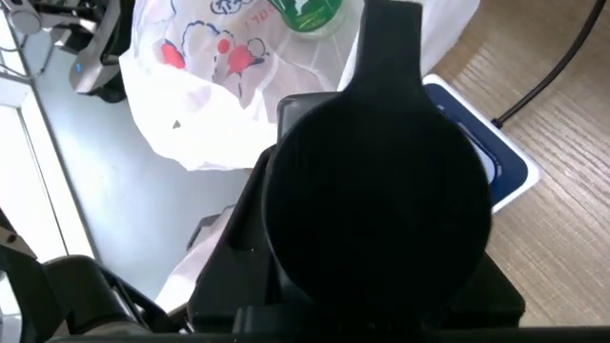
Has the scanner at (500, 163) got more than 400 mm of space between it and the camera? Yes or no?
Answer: No
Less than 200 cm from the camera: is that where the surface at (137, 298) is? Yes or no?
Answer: Yes
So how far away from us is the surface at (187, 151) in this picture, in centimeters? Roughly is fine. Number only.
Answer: 26
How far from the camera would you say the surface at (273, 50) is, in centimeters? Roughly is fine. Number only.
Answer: 35
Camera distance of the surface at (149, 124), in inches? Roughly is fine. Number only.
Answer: 10
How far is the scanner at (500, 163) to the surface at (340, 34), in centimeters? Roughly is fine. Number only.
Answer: 20
